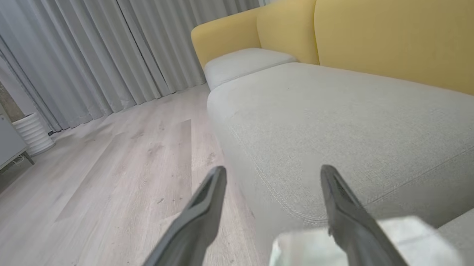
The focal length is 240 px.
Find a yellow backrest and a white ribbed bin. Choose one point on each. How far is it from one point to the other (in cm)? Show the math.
Yellow backrest: pixel (471, 29), depth ~ 55.6 cm
White ribbed bin: pixel (28, 125), depth ~ 214.2 cm
Difference in the image plane ~ 273.1 cm
Depth difference = 214.2 - 55.6 = 158.6 cm
Straight-line distance = sqrt(difference in the image plane**2 + depth difference**2) = sqrt(273.1**2 + 158.6**2) = 315.8 cm
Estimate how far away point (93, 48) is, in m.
2.680
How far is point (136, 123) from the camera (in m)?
2.320
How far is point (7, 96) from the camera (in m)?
2.085
